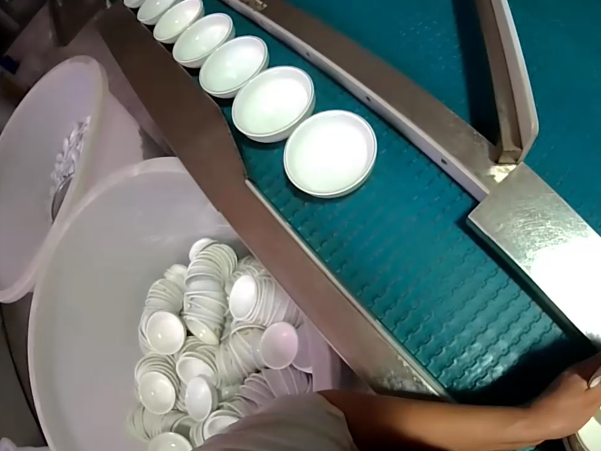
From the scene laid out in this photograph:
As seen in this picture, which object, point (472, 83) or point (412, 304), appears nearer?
point (412, 304)

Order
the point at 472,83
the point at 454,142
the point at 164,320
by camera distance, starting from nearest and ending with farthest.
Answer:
the point at 454,142, the point at 472,83, the point at 164,320

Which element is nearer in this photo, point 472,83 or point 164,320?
point 472,83

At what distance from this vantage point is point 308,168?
464 mm

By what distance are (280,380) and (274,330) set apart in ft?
0.394

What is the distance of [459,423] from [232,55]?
592 mm

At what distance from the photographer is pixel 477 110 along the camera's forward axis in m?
0.475

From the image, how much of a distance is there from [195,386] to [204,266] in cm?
32.5

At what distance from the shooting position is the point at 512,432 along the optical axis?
0.248 m

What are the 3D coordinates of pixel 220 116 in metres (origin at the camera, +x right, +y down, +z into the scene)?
(-0.121, -0.158, 0.540)

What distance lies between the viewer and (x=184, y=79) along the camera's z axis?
0.589 metres

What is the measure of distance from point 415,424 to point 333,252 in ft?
0.809

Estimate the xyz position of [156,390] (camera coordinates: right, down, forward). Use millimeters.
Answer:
(-405, 418, 906)

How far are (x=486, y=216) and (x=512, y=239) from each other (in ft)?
0.129

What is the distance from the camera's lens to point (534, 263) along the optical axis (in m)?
0.360

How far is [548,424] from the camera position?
0.775ft

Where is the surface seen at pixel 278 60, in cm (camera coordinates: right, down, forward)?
(-4.7, -27.2, 59.6)

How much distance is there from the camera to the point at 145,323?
1041 millimetres

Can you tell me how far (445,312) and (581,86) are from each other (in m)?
0.397

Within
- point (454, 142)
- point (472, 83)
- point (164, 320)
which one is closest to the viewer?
point (454, 142)

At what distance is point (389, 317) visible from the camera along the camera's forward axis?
435mm

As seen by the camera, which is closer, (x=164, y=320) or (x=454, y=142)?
(x=454, y=142)

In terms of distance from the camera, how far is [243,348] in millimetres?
903
